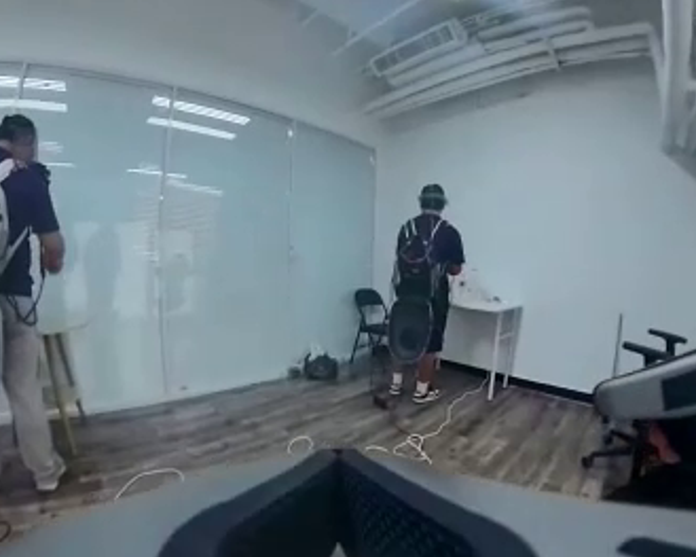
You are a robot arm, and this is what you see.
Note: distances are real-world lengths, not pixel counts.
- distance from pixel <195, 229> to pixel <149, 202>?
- Approximately 0.40 m
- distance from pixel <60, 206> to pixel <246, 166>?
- Approximately 1.44 m
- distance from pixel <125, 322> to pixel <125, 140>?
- Approximately 1.30 m
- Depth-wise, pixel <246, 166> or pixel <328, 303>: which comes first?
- Pixel <246, 166>
